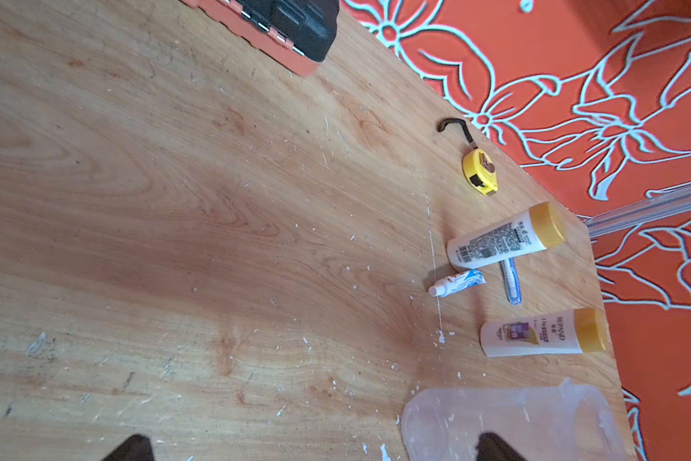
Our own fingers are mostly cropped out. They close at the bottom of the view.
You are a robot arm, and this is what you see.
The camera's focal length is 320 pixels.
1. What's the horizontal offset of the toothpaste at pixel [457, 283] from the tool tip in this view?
Right 16.7 cm.
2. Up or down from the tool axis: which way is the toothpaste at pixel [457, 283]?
Down.
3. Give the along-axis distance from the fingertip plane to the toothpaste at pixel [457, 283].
Around 26.5 cm.
